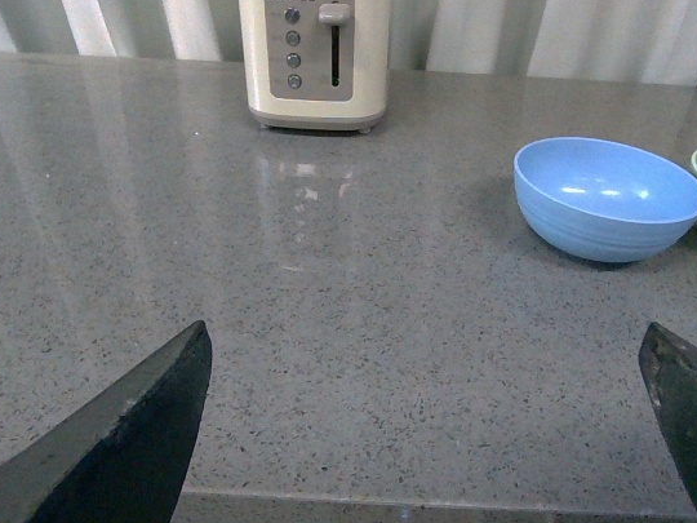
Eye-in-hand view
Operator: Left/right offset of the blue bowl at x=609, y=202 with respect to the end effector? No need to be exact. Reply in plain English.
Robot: Seen from the wrist camera, the blue bowl at x=609, y=202 is offset from the fingertips by 7 in right.
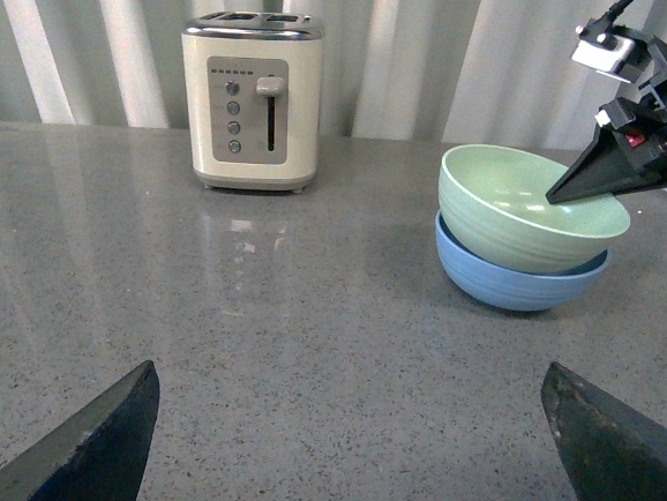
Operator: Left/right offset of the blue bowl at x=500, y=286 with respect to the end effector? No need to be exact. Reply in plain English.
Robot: Seen from the wrist camera, the blue bowl at x=500, y=286 is offset from the fingertips by 5 in right.
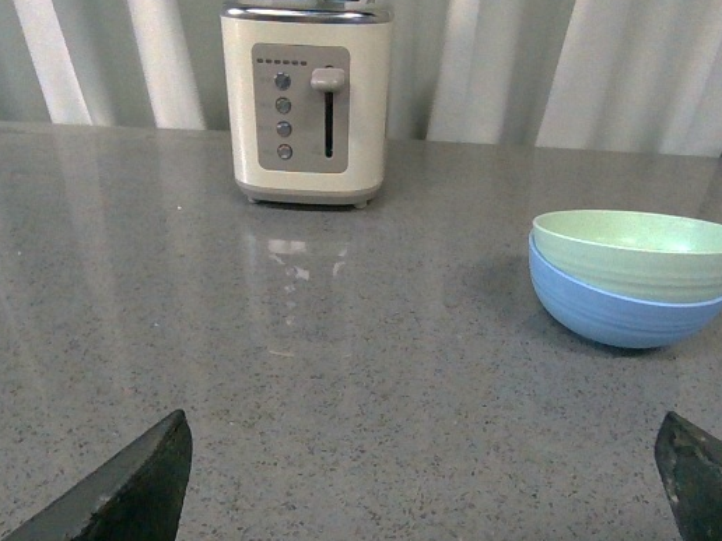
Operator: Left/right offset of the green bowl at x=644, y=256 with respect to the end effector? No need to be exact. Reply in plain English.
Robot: Seen from the wrist camera, the green bowl at x=644, y=256 is offset from the fingertips by 6 in right.
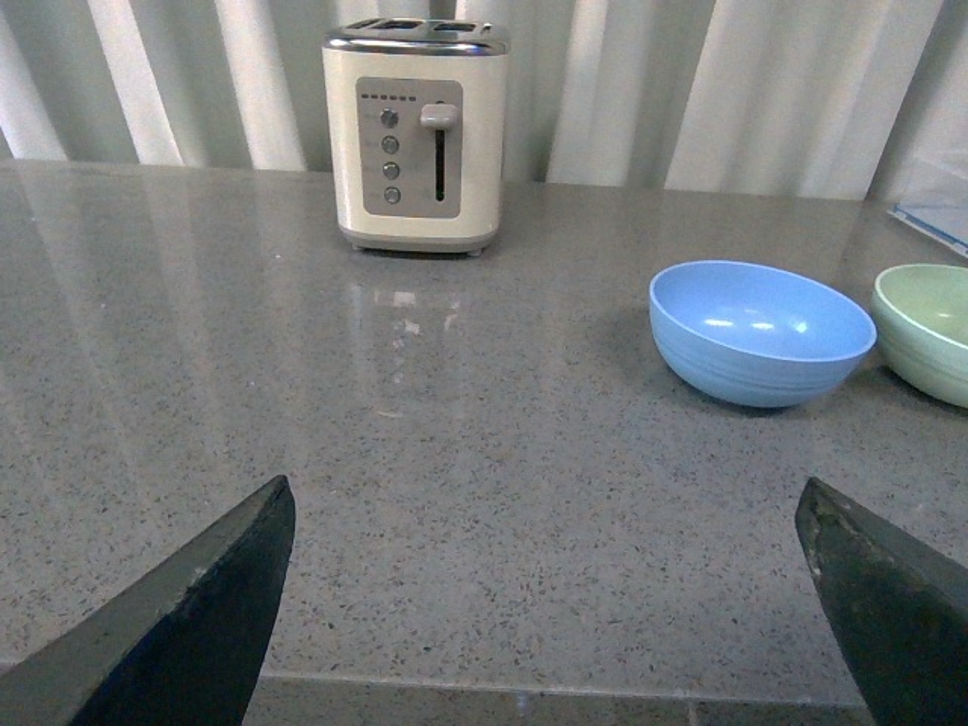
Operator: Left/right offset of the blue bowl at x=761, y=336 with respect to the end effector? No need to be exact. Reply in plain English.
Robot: Seen from the wrist camera, the blue bowl at x=761, y=336 is offset from the fingertips by 7 in right.
